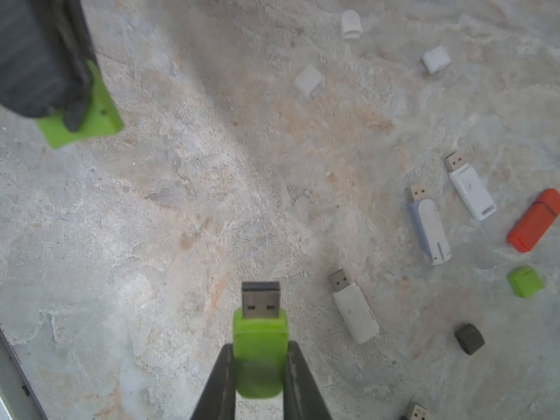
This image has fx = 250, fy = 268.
**Which way could the red drive at pixel (548,206) slide in the image and risk hitting the green usb drive at pixel (260,326), right or left?**
left

**If pixel size alone were used to judge real size, would that method underestimate or overestimate the red drive at pixel (548,206) relative to the green usb drive at pixel (260,326)?**
underestimate

**Say the small green cover at pixel (523,278) is blown rightward. Does it drift toward the edge or the middle of the image?**
the edge

**If the green usb drive at pixel (260,326) shifted slightly right in the frame, would the horizontal distance between the green usb drive at pixel (260,326) and the red drive at pixel (548,206) shrink?**
yes

**In normalised coordinates running from -1 at the right edge to +1 at the left edge, is the small green cover at pixel (523,278)'s horizontal coordinate positive or negative?**
negative

